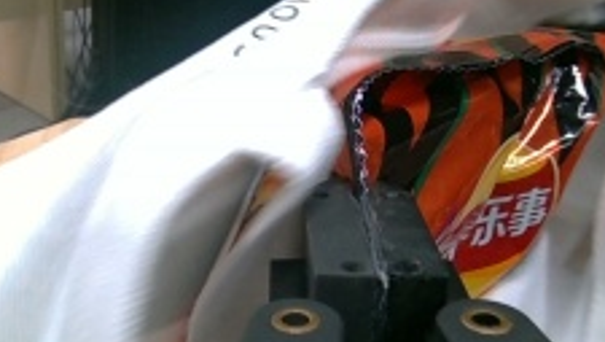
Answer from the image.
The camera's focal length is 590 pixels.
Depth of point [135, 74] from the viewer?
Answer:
Approx. 1.44m.
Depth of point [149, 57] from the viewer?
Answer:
Approx. 1.43m.
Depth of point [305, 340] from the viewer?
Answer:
Approx. 0.07m.
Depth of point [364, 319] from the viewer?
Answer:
Approx. 0.08m.
